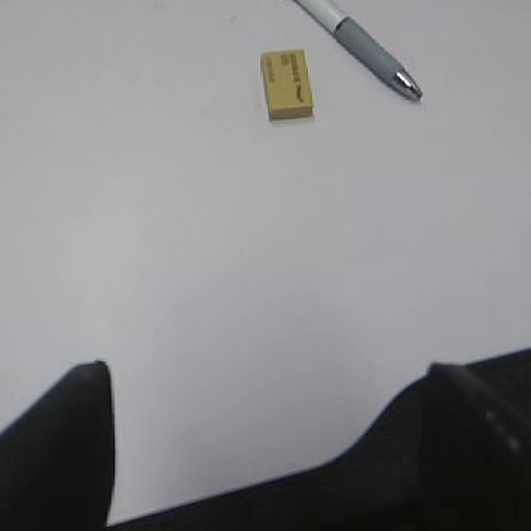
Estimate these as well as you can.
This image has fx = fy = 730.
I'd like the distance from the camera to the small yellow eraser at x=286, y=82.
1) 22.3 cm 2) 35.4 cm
2) 35.4 cm
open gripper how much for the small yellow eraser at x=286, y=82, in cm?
2.1 cm
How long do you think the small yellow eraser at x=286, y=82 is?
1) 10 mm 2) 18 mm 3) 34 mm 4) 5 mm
3) 34 mm
